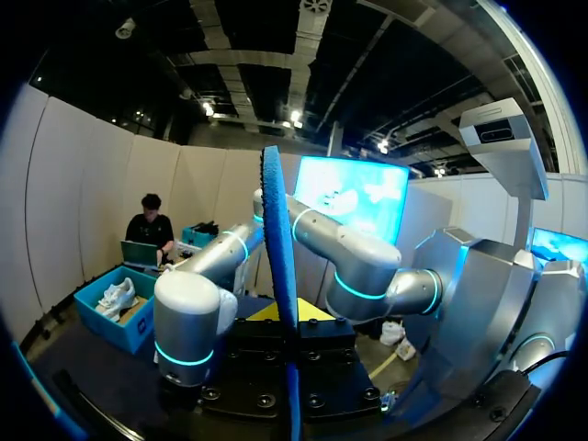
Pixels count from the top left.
Between the spot at <390, 348> and the spot at <212, 179>, the one lying at greater depth is the spot at <212, 179>.
Judging by eye, the spot at <257, 272> is 7.8 feet from the camera.
Along the camera's viewing axis, the spot at <161, 323> is 0.6 feet out.
Looking through the camera, the spot at <297, 126> is about 18.4 feet away.
In the real scene, the spot at <292, 96> and the spot at <297, 126> are separated by 4.4 feet, point to point.
Measured from the camera, the spot at <292, 96> is 14.1 feet away.
